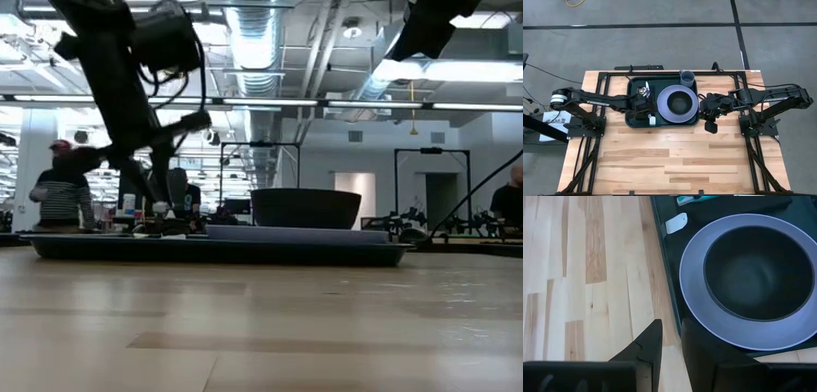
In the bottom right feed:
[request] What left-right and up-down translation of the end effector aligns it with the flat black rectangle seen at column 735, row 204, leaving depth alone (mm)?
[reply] right 166 mm, then up 107 mm
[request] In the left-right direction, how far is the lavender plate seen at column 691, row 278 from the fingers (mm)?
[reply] right 59 mm
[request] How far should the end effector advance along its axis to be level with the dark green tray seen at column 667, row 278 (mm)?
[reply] 234 mm
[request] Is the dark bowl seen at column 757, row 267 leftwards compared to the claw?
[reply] no
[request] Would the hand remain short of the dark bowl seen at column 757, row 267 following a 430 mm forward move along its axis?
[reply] no
